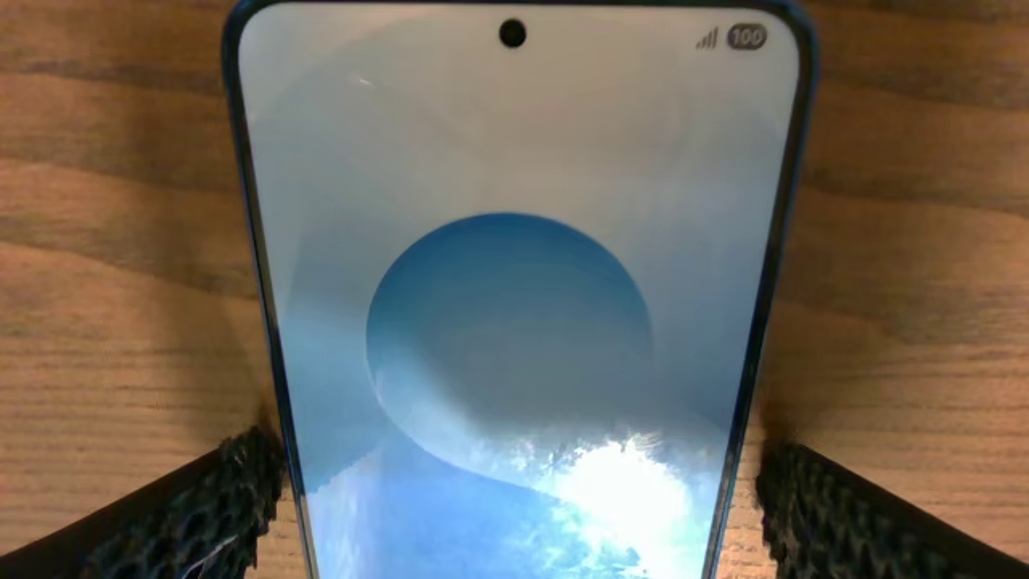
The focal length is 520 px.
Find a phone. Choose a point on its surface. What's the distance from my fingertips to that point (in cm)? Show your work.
Where the fingertips would meet: pixel (512, 475), depth ≈ 9.5 cm
Phone: pixel (520, 158), depth ≈ 6.9 cm
Ahead = object depth - fingertip depth = 6.9 - 9.5 = -2.6 cm
Right of the fingertips ≈ 0.1 cm
Down from the fingertips ≈ -5.1 cm
Distance = √(ahead² + right² + down²) = √((-2.6)² + 0.1² + (-5.1)²) = 5.7 cm
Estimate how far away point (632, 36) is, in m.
0.06
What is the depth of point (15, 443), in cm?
9.8
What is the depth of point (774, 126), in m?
0.07
